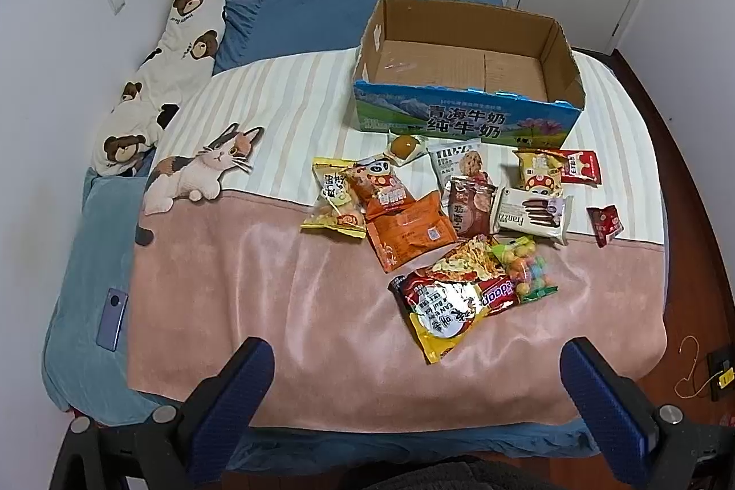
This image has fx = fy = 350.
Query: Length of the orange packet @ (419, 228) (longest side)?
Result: approximately 6.2 centimeters
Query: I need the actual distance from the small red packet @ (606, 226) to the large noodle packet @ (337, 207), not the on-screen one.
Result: approximately 25.0 centimeters
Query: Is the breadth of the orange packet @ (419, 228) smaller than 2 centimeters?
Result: no
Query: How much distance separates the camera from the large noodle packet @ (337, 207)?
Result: approximately 26.7 centimeters
